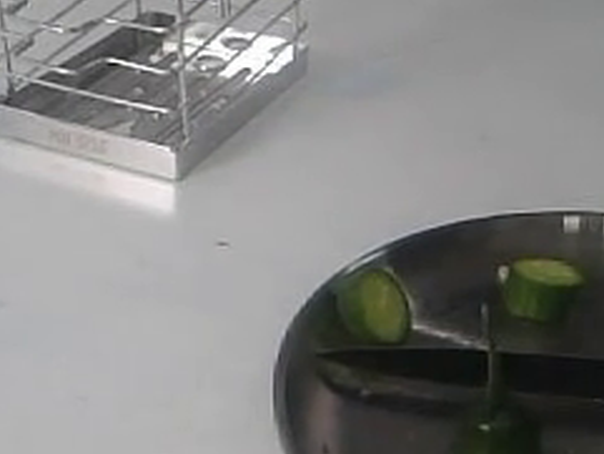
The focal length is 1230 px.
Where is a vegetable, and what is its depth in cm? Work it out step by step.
Position in the image: (537, 284)
Edges: (502, 290), (580, 290)
Size in pixels = 580 - 502 = 78 px
Physical size ≈ 2.8 cm
Distance = focal length · physical size / size in pixels = 1230 · 2.8 / 78 = 44.2 cm
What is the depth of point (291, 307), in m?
0.46
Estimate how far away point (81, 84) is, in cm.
62.3
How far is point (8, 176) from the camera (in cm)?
55.3
